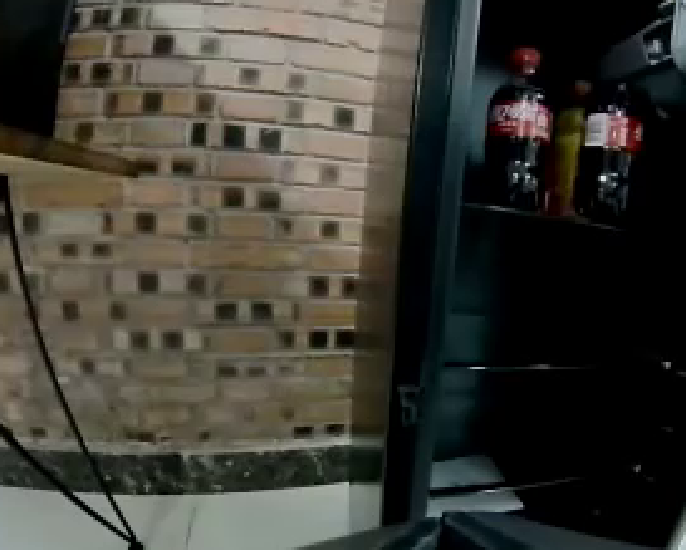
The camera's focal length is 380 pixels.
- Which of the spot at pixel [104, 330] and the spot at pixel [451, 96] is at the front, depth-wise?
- the spot at pixel [451, 96]
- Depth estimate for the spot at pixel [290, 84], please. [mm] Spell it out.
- eight hundred twenty-three millimetres
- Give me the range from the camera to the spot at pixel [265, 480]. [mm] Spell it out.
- eight hundred eighty-three millimetres
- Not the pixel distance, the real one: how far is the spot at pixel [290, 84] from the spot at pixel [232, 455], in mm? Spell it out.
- eight hundred sixty-five millimetres
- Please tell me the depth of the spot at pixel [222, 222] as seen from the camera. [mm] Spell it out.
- eight hundred forty-two millimetres
